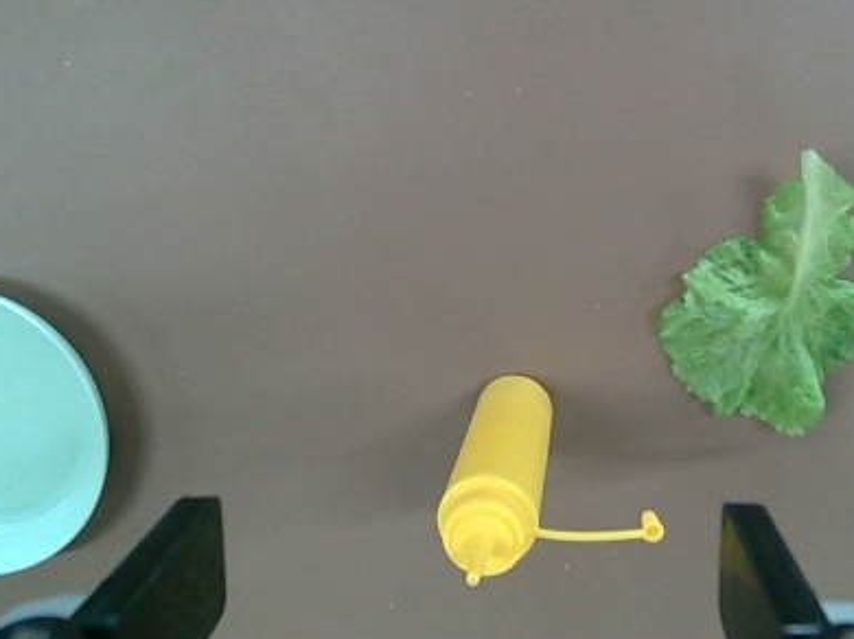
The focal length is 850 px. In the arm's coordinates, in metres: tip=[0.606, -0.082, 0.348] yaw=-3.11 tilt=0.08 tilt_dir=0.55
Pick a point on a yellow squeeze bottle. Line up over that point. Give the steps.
Yellow squeeze bottle: at (489, 510)
Spot straight below the gripper: (553, 222)
Error right in the image: about -0.023 m
Error up in the image: about -0.108 m
Image right, in the arm's axes = (cos(yaw), sin(yaw)) = (cos(-3.11), sin(-3.11)) = (-1.000, -0.032)
Image up, in the arm's axes = (-sin(yaw), cos(yaw)) = (0.032, -1.000)
Move = error right * image right + error up * image up = -0.023 * (-1.000, -0.032) + (-0.108) * (0.032, -1.000) = (0.020, 0.109) m
Target = tip + move = (0.606, -0.082) + (0.020, 0.109) = (0.626, 0.027) m
Distance to move = sqrt(0.020^2 + 0.109^2) = 0.111 m
Lined up already (within 0.02 m)? 0.111 >= 0.02, so no
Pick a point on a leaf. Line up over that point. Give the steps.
Leaf: at (765, 320)
Spot straight below the gripper: (553, 222)
Error right in the image: about 0.124 m
Error up in the image: about -0.056 m
Image right, in the arm's axes = (cos(yaw), sin(yaw)) = (cos(-3.11), sin(-3.11)) = (-1.000, -0.032)
Image up, in the arm's axes = (-sin(yaw), cos(yaw)) = (0.032, -1.000)
Move = error right * image right + error up * image up = 0.124 * (-1.000, -0.032) + (-0.056) * (0.032, -1.000) = (-0.126, 0.052) m
Target = tip + move = (0.606, -0.082) + (-0.126, 0.052) = (0.480, -0.030) m
Distance to move = sqrt((-0.126)^2 + 0.052^2) = 0.136 m
Lined up already (within 0.02 m)? 0.136 >= 0.02, so no
